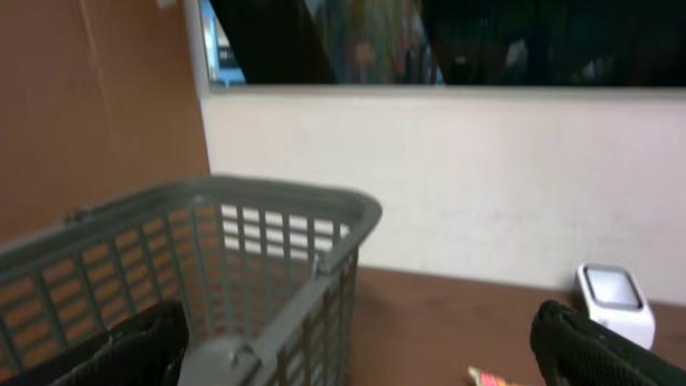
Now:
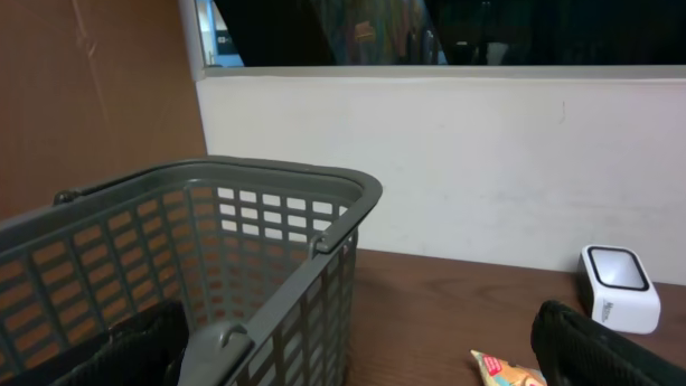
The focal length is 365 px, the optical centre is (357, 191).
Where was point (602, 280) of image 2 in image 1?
[597, 297]
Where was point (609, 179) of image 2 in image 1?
[604, 198]
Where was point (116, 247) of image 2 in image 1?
[122, 264]
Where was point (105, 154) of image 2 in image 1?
[111, 171]
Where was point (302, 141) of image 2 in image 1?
[303, 158]
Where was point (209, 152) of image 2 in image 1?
[212, 168]
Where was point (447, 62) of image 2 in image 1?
[444, 80]
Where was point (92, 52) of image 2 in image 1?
[101, 71]
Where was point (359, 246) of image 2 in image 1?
[360, 264]
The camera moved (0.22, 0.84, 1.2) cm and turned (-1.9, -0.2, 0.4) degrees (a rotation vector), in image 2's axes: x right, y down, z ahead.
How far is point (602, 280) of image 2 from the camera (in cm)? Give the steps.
Same point in image 1: (597, 297)
Lens distortion: small
Without the rotation = (597, 297) rotated by (1.9, 0.2, -0.4) degrees = (597, 283)
Disparity in x = 597 - 602 = -5 px, too small to triangulate
Depth by eye ≈ 56.4 cm
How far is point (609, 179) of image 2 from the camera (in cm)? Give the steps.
Same point in image 1: (604, 198)
Lens distortion: small
Without the rotation = (604, 198) rotated by (1.9, 0.2, -0.4) degrees = (606, 184)
Disparity in y = 184 - 179 = 5 px, too small to triangulate
Depth by eye ≈ 62.8 cm
